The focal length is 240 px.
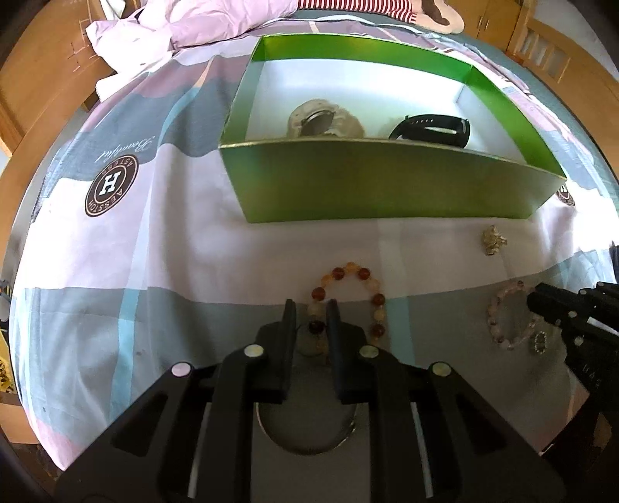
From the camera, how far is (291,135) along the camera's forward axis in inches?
6.47

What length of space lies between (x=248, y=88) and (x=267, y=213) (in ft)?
0.33

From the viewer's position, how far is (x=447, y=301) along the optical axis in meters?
0.14

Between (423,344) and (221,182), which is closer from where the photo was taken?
(423,344)

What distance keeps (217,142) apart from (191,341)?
17.3cm

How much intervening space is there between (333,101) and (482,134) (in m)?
0.19

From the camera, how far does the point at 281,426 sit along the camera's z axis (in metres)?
0.11

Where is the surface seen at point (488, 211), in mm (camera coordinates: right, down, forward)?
(151, -29, 158)

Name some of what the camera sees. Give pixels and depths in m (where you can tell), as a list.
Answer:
- amber bead bracelet [350,288]
- green box [387,194]: 0.138 m

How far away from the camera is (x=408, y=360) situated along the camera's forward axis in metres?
0.12

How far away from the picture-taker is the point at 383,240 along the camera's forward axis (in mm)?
157

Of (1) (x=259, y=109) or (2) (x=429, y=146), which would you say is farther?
(1) (x=259, y=109)

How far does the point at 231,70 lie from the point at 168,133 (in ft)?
0.59

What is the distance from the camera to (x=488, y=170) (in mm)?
112

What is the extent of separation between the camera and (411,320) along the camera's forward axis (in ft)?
0.44

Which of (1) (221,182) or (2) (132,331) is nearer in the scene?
(2) (132,331)

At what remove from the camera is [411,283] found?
0.14m

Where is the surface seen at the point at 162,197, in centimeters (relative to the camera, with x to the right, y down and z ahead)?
(-11.1, -3.6, 15.3)
